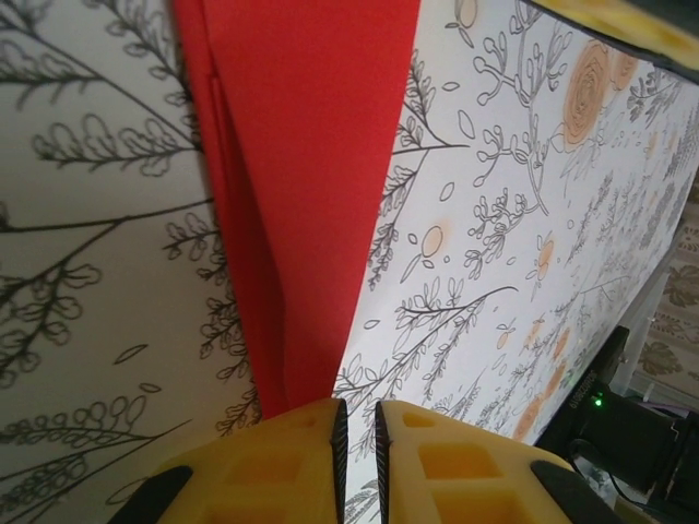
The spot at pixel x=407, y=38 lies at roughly 7.5 centimeters from the camera.
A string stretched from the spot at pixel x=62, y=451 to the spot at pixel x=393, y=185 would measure 7.7 centimeters.
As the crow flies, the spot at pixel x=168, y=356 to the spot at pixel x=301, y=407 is 2.8 centimeters.
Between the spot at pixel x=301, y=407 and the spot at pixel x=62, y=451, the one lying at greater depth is the spot at pixel x=301, y=407.
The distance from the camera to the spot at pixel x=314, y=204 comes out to 7.5 centimeters.
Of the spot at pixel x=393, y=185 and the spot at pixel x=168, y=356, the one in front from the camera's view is the spot at pixel x=168, y=356.
